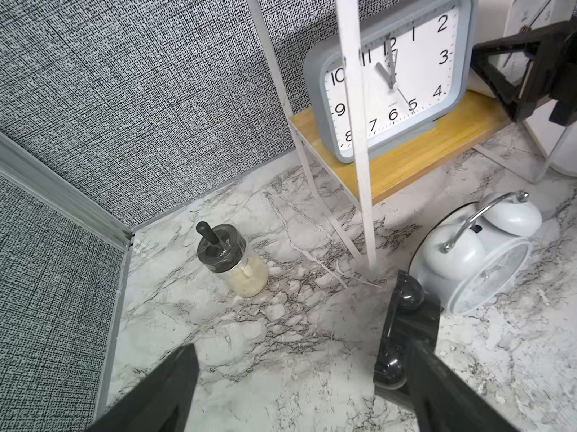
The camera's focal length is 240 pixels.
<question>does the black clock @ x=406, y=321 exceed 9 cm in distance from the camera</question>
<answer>Yes.</answer>
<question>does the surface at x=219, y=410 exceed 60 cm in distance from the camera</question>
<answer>No.</answer>
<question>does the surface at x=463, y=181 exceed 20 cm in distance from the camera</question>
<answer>Yes.</answer>
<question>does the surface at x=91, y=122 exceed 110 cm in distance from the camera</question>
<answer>No.</answer>
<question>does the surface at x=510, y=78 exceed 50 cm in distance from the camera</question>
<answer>No.</answer>
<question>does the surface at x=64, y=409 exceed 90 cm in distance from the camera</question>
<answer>No.</answer>
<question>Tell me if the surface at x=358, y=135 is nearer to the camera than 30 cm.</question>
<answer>Yes.</answer>
